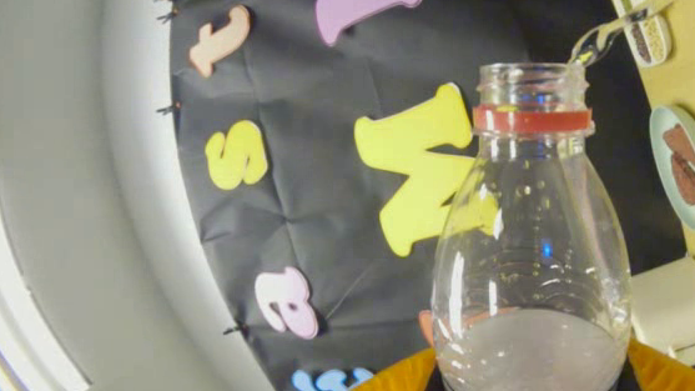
Input: Which of these is closer to the viewer: the spot at pixel (317,386) or the spot at pixel (453,277)?
Output: spot at pixel (453,277)
Input: closer to camera: the spot at pixel (617,256) or the spot at pixel (318,30)?
Output: spot at pixel (617,256)
Input: I'm trying to figure out if the spot at pixel (194,307) or the spot at pixel (292,108) is closer to the camera. Which?
Output: spot at pixel (292,108)
Input: please estimate depth for the spot at pixel (347,169)
(Unit: millimetres) Leave out the unit.
Output: 1024
